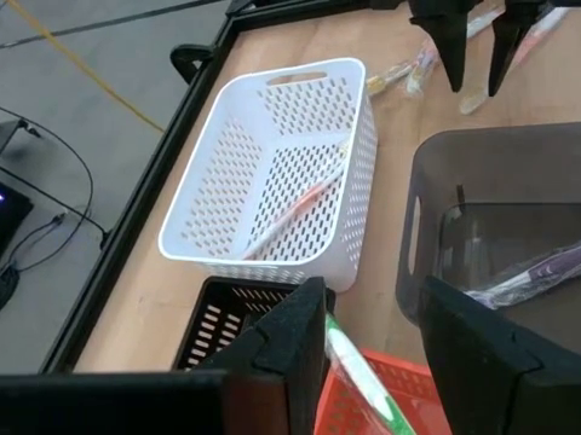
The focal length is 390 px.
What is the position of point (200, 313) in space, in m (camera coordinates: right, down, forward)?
(-0.068, 0.074, 0.308)

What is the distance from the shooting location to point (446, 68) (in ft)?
1.117

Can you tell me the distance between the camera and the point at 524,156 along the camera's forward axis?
0.245 metres

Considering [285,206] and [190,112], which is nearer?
[285,206]

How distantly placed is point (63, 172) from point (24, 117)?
32.91 inches

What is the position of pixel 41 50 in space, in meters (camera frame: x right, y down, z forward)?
(-1.975, -1.341, 3.351)

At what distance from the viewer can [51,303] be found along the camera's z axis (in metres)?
1.809

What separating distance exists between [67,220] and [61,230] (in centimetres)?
5.5

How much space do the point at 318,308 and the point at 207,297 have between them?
240mm

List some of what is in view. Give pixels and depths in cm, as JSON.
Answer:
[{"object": "green-and-white toothbrush", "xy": [356, 365], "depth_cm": 22.7}, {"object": "pink toothbrush", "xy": [294, 210], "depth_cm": 37.0}]

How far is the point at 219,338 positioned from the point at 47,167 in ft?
8.160

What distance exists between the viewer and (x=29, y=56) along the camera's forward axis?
11.082ft

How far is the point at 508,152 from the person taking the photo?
0.247 m

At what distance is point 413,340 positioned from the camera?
0.277 meters

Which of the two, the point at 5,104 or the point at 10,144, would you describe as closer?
the point at 10,144

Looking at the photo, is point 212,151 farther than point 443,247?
Yes

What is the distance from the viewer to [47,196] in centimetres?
223.3

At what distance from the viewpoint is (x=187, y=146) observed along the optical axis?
504mm
